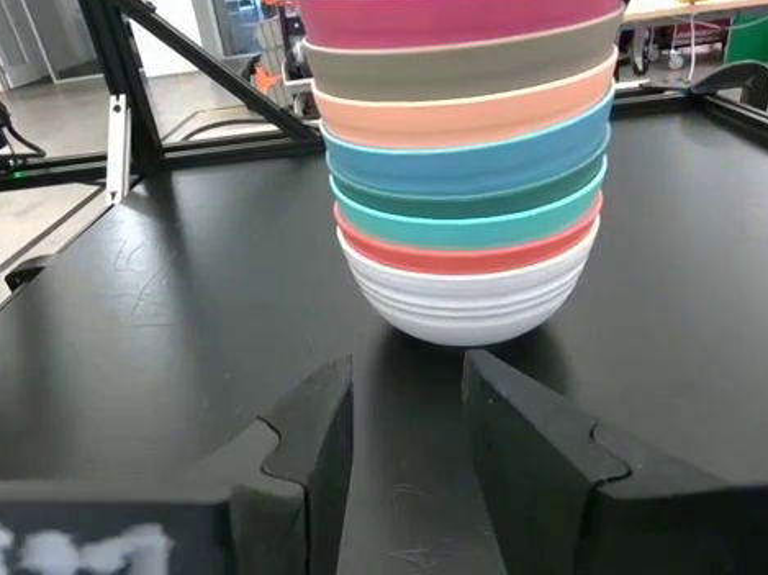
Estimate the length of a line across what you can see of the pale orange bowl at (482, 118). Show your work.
Physical span ~ 13.3 cm
Edges: (325, 124), (608, 89)
Span in the image = sqrt((608 - 325)**2 + (124 - 89)**2) = 285 px
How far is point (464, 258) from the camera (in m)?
0.26
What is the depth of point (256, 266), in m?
0.47
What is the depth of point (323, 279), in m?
0.44
